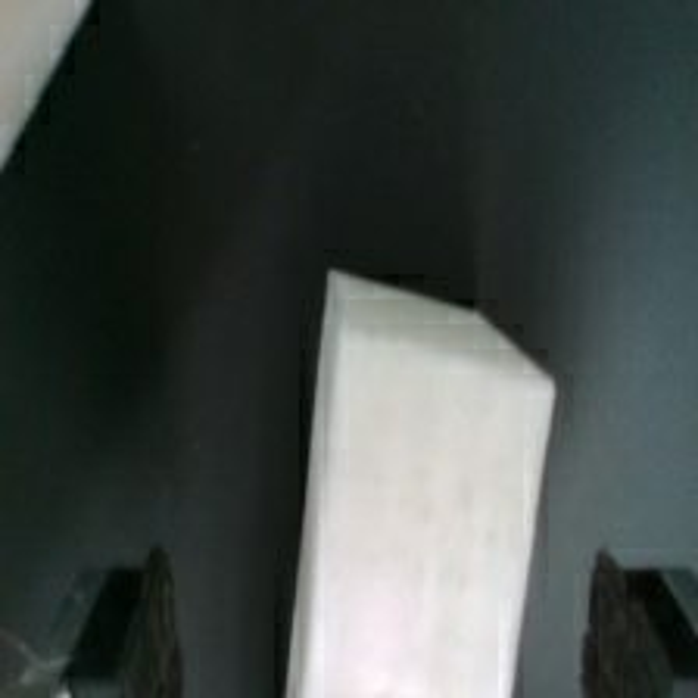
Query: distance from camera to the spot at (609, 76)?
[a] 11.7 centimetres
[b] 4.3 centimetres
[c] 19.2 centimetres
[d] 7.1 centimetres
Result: a
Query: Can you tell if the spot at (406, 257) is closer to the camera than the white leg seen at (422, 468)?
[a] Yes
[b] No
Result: b
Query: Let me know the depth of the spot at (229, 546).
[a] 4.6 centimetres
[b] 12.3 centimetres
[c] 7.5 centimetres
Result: b
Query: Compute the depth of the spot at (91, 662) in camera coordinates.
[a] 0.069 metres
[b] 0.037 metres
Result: a
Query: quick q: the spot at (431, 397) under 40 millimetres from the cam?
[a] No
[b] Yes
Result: a
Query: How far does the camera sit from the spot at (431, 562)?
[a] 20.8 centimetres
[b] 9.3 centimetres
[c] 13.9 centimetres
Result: b
